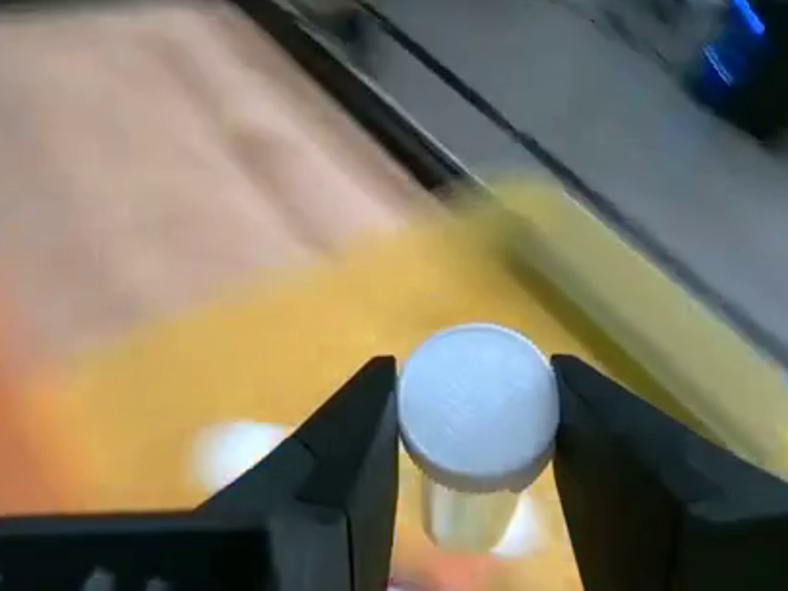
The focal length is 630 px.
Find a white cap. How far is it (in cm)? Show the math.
Position in the image: (479, 400)
Opposite edges: (478, 324), (478, 491)
Apparent size = 491 − 324 = 167 px
Actual size ≈ 2.6 cm
Distance from the camera = focal length × actual size / apparent size = 630 × 2.6 / 167 = 9.8 cm
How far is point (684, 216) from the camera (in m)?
2.083
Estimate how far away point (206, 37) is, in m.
0.484
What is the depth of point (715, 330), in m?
0.311
